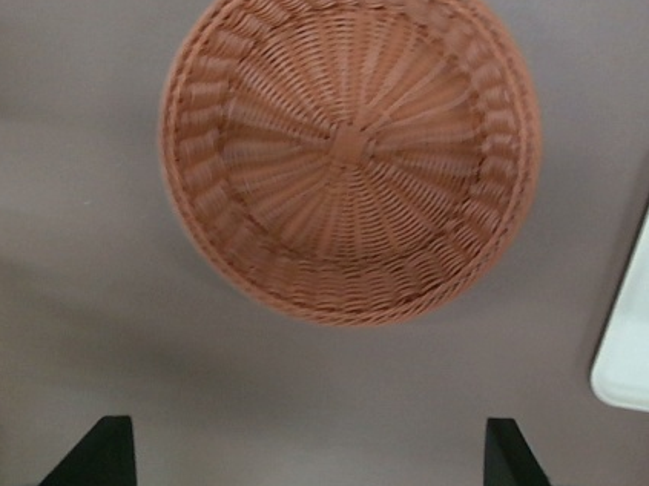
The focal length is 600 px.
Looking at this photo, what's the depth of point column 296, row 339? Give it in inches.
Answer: 22.8 inches
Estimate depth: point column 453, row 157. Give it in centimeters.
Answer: 48.7 centimeters
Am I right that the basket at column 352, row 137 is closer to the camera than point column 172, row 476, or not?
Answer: yes
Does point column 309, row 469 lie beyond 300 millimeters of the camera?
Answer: yes
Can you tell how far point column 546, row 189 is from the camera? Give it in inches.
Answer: 19.8 inches
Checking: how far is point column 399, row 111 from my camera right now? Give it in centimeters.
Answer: 48.1 centimeters
